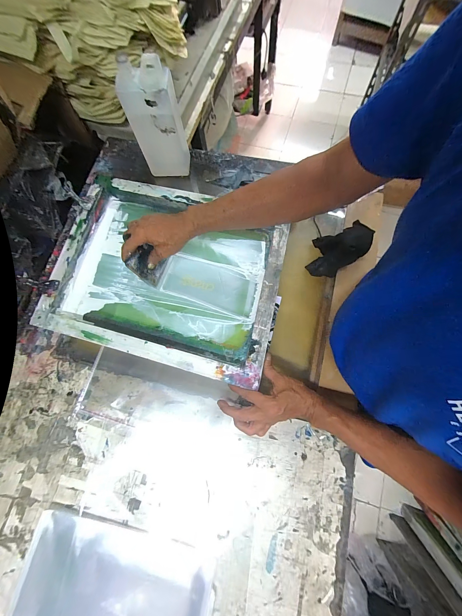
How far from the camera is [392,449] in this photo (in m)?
0.33

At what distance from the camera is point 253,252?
0.52 metres

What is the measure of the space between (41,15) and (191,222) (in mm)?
521

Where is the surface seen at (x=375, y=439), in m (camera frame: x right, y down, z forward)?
(0.206, 0.187, 0.345)

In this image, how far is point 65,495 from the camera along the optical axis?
16.98 inches

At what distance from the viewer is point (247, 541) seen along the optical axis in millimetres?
406

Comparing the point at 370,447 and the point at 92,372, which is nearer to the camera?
the point at 370,447

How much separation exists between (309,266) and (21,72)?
77.8cm

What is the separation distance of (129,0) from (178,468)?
0.92 meters

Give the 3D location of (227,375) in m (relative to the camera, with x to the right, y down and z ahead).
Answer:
(-0.007, 0.118, 0.426)

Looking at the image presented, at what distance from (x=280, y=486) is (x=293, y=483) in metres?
0.02

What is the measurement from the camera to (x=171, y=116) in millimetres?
463

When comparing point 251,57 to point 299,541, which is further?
point 251,57

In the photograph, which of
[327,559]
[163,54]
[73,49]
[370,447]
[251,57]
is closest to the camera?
[370,447]

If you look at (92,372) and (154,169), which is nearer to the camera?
(92,372)

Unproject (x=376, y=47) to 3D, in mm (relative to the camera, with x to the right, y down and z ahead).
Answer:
(1000, -1783, 1662)

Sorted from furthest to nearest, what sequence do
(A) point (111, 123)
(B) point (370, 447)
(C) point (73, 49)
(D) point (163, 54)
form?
(A) point (111, 123), (D) point (163, 54), (C) point (73, 49), (B) point (370, 447)

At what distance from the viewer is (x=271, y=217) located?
388mm

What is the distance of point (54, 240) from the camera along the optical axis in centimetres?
69.7

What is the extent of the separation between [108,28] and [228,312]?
0.63 m

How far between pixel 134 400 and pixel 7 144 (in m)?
0.53

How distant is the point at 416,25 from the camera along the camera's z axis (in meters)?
0.77

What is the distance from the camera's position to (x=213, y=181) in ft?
1.94
